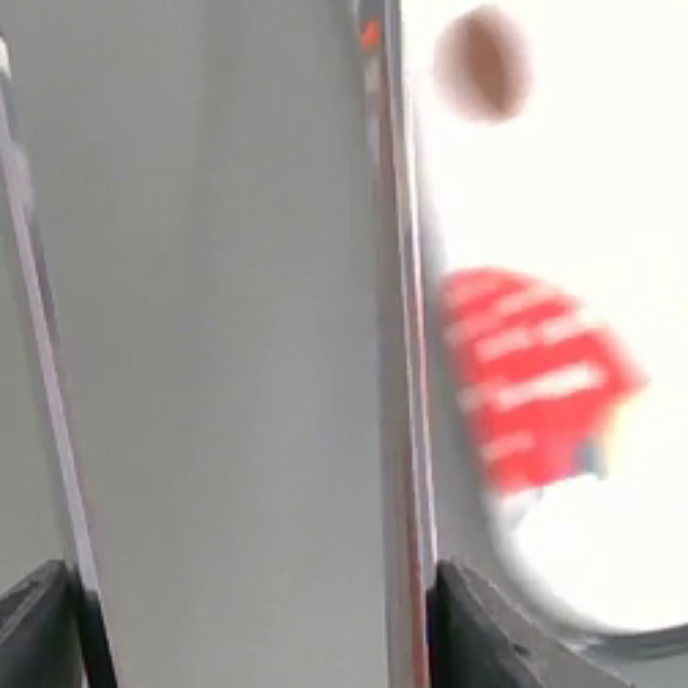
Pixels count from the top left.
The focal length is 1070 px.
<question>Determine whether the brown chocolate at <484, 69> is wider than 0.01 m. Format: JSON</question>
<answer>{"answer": true}</answer>
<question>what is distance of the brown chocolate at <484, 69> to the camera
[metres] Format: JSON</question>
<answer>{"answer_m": 0.327}</answer>
